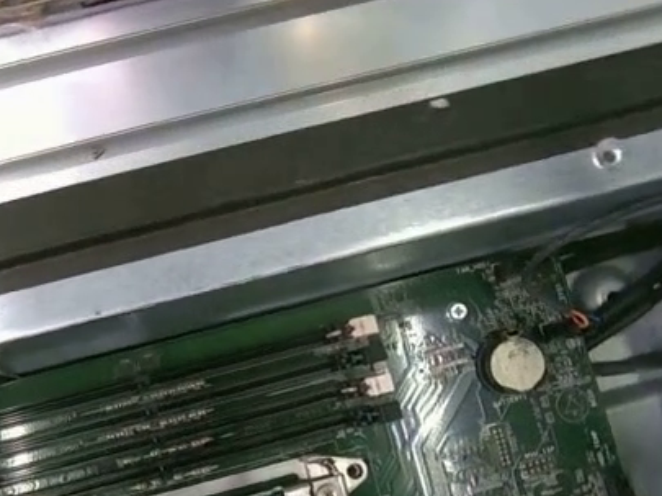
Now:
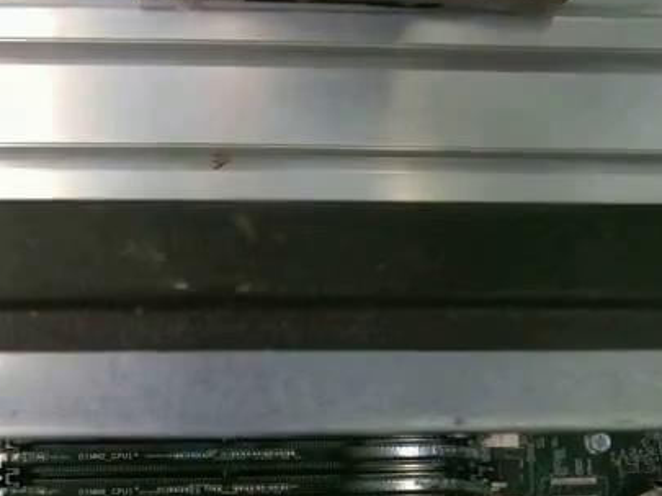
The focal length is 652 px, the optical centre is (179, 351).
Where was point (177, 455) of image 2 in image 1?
[107, 408]
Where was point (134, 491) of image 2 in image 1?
[80, 445]
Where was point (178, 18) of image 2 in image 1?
[30, 38]
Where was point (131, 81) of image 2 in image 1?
[3, 103]
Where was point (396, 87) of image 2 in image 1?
[239, 47]
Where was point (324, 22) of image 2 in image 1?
[156, 9]
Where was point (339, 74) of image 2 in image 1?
[180, 51]
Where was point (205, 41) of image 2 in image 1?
[58, 52]
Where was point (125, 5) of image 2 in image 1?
out of view
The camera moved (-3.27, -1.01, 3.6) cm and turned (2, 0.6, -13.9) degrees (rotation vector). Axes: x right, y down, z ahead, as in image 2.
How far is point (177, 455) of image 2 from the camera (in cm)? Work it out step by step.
In image 1: (107, 408)
Lens distortion: small
With the camera's turn undone = (107, 408) rotated by (-2, -0.6, 13.9) degrees = (86, 411)
Shift in x = 86 - 177 = -91 px
Pixels from centre = 86 - 179 = -93 px
Depth = (focal length × move right - pixels from centre × move ahead) / shift = (652 × (-3.27) - (-93) × 3.6) / (-91) = (-2132.04 - (-334.8)) / (-91) = -1797.24 / (-91) = 19.7 cm
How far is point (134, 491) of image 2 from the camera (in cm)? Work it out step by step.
In image 1: (80, 445)
Lens distortion: small
With the camera's turn undone = (80, 445) rotated by (-2, -0.6, 13.9) degrees = (50, 441)
Shift in x = 50 - 134 = -84 px
Pixels from centre = 50 - 179 = -129 px
Depth = (focal length × move right - pixels from centre × move ahead) / shift = (652 × (-3.27) - (-129) × 3.6) / (-84) = (-2132.04 - (-464.4)) / (-84) = -1667.64 / (-84) = 19.9 cm
